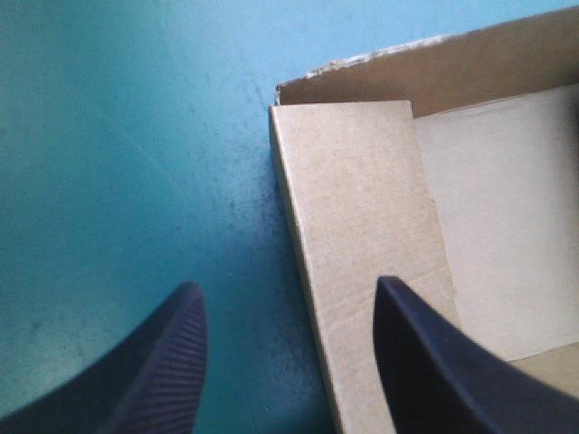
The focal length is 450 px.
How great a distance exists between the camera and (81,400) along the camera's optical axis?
0.222 ft

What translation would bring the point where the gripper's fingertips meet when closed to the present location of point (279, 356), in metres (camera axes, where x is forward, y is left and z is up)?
(0.183, 0.006, -0.078)

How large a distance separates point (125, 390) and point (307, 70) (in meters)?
0.280

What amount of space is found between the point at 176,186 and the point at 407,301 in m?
0.234

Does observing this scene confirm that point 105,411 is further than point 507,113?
No

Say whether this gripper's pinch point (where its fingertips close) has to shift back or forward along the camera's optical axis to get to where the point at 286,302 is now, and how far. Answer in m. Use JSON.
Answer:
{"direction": "forward", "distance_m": 0.186}

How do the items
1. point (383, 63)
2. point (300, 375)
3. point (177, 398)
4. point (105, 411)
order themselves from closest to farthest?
point (105, 411), point (177, 398), point (383, 63), point (300, 375)

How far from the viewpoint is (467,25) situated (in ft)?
1.068

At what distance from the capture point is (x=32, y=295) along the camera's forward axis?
0.976 ft

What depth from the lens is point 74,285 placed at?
0.299 meters

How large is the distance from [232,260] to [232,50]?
14.9cm

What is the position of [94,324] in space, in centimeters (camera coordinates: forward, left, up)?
(29.8, 12.6, -8.6)

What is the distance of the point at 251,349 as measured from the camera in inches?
11.90

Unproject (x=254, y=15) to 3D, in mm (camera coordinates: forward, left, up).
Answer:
(321, 22, 128)

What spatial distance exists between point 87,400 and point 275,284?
0.242 meters

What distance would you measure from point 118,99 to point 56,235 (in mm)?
101

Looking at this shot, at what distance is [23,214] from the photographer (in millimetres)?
301

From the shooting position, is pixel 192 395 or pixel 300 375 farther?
pixel 300 375

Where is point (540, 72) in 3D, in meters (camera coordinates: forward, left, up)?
(0.278, -0.156, 0.075)

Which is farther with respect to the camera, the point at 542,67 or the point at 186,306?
the point at 542,67

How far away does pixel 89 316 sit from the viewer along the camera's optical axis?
11.75 inches

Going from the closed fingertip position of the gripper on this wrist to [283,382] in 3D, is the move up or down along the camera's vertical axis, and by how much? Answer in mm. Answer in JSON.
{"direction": "down", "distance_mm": 95}

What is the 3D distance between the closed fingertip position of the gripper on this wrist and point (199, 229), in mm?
196

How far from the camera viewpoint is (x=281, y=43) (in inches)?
12.63

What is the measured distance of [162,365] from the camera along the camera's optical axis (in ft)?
0.271

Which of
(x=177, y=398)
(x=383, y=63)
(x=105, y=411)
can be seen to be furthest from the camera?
(x=383, y=63)

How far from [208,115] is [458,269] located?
0.204m
